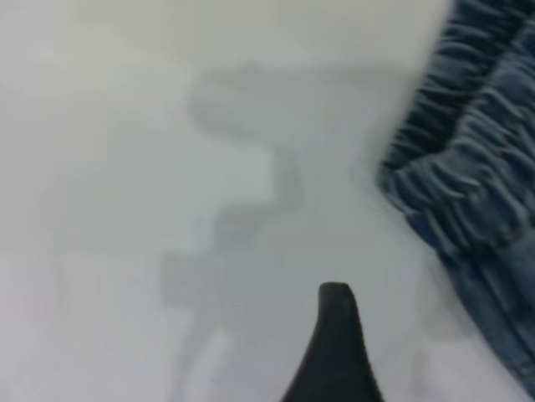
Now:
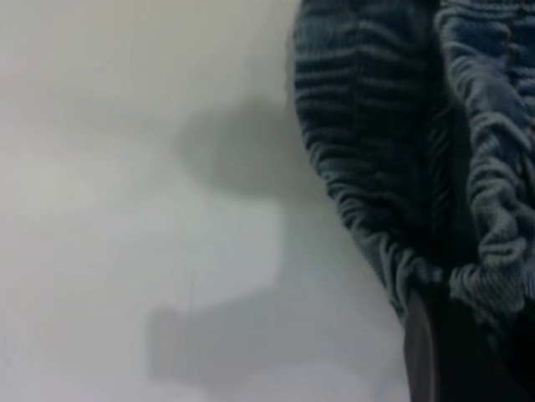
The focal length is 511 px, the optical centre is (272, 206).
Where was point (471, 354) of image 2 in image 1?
on the gripper
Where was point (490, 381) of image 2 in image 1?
on the gripper
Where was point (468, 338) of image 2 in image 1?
on the gripper
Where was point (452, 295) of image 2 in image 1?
on the gripper
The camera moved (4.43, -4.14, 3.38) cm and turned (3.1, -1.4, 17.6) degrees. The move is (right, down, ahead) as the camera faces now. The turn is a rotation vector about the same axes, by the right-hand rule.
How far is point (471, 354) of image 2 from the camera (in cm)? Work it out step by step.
In image 1: it moves with the camera, so can't triangulate
Depth by eye ≈ 9.3 cm
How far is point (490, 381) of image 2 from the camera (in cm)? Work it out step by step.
In image 1: it moves with the camera, so can't triangulate
Depth by eye ≈ 8.4 cm
